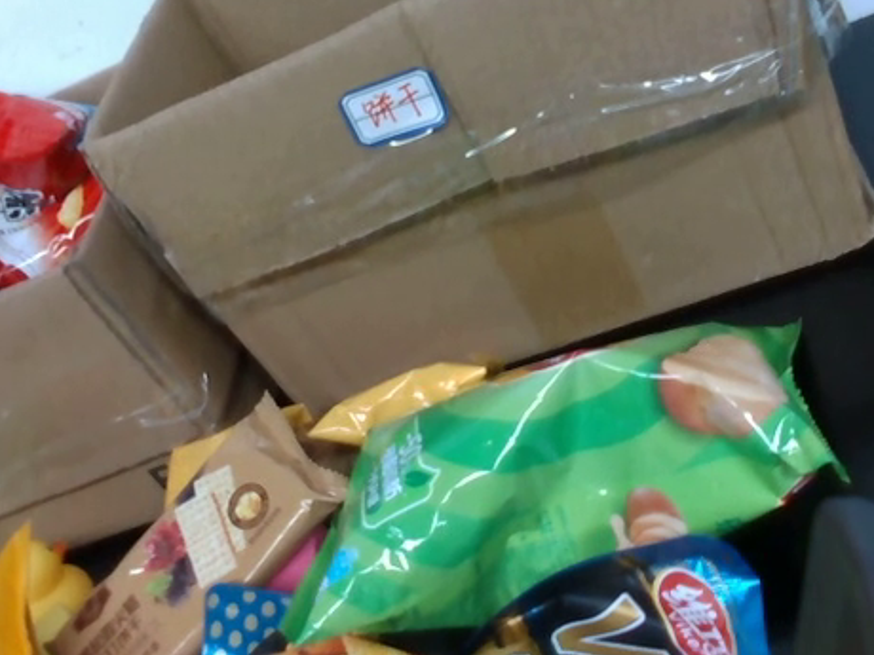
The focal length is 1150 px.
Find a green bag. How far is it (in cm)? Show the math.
Pixel: (662, 437)
Edges: (311, 569), (794, 385)
Apparent size = sqrt((794 - 311)^2 + (569 - 385)^2) = 517 px
Real size: about 17.3 cm
Depth = focal length * real size / apparent size = 1150 * 17.3 / 517 = 38.5 cm
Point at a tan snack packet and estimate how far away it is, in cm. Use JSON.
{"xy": [257, 496], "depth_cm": 45.5}
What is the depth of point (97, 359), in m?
0.51
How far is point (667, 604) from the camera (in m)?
0.34
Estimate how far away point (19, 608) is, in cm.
45.4
